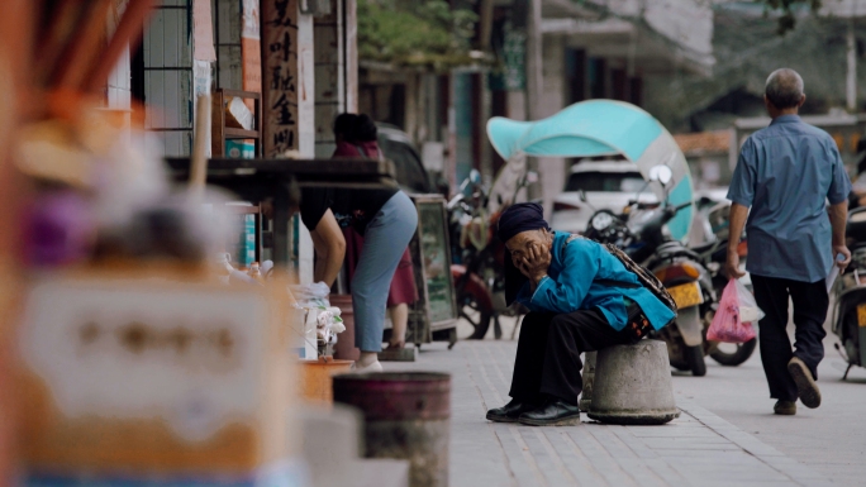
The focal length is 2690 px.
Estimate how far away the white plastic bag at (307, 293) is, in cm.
1514.7
